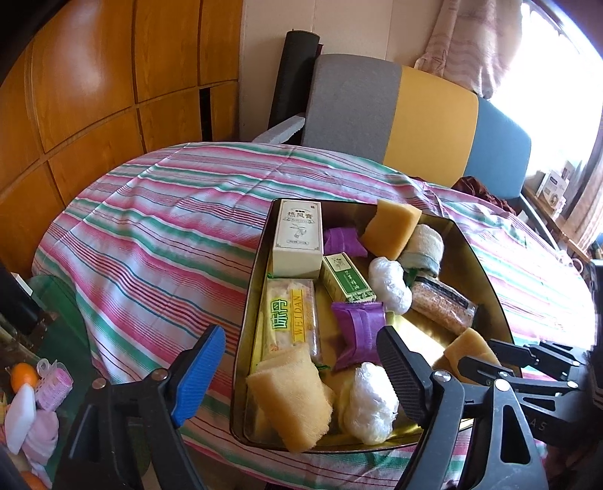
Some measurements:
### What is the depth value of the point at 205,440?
14.6 cm.

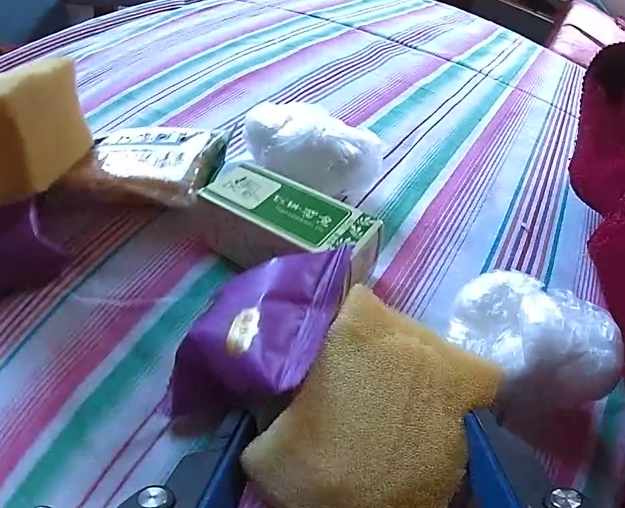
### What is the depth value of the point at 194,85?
29.6 cm.

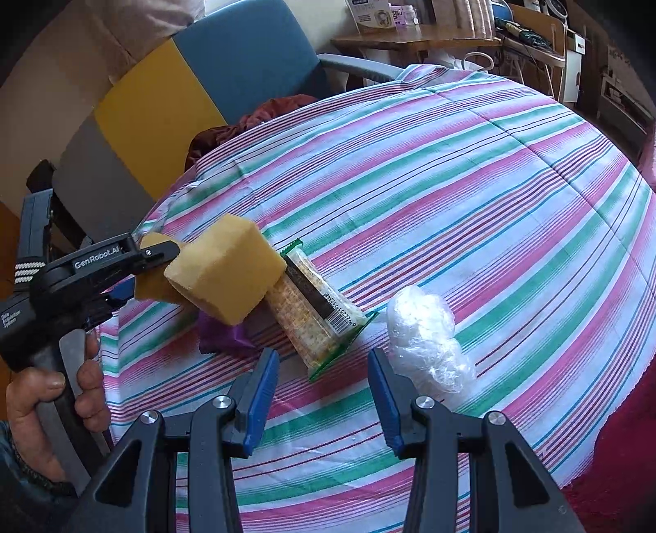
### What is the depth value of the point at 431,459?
5.0 cm.

